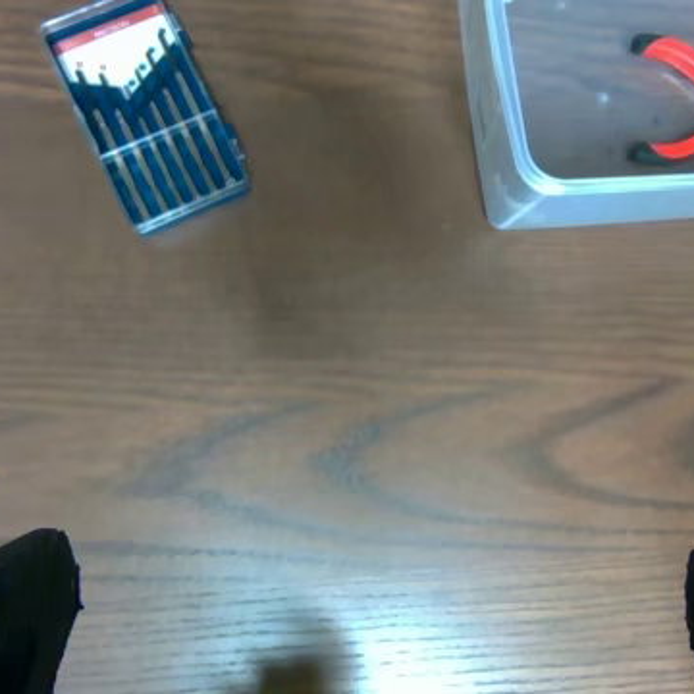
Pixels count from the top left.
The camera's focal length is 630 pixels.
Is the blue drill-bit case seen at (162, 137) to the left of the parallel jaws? Yep.
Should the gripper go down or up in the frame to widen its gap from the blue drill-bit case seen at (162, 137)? Down.
